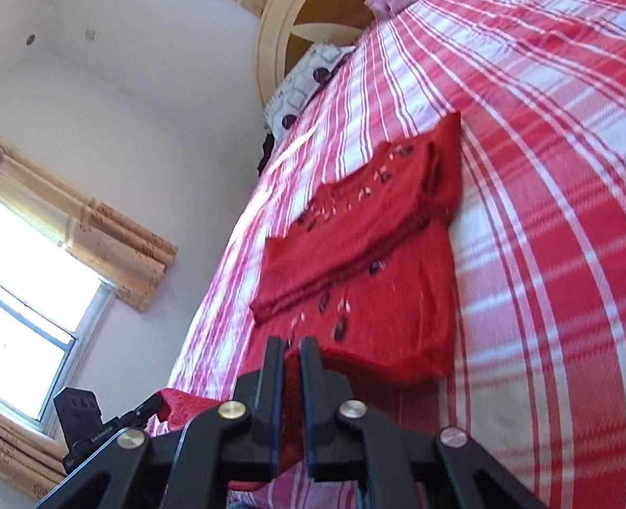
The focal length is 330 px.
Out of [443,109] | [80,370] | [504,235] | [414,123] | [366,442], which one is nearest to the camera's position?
[366,442]

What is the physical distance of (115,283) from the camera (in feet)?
4.844

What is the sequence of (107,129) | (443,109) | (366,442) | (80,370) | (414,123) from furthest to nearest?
(107,129)
(80,370)
(414,123)
(443,109)
(366,442)

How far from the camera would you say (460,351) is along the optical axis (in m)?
0.207

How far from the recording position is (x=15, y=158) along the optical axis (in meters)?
1.233

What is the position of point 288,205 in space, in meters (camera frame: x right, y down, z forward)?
(-0.056, -0.114, 0.758)

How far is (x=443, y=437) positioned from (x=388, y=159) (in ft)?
1.485

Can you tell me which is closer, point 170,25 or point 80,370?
point 80,370

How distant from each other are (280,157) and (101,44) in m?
1.917

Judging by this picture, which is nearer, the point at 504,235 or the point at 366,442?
the point at 366,442

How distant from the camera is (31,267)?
130.3cm

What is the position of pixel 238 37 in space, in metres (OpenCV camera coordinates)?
(-0.433, -1.352, 1.664)

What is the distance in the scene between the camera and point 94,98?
185.5 centimetres

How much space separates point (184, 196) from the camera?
202.7cm

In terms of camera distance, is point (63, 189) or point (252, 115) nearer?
point (63, 189)

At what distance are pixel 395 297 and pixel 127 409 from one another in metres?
1.632

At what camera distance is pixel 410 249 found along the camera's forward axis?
0.308 meters

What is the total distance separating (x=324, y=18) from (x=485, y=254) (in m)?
1.806

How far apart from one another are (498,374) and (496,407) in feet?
0.071

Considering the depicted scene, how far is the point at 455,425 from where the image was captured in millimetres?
180

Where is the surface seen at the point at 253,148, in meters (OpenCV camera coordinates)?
(-0.428, -0.786, 2.297)

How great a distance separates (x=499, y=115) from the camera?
302mm
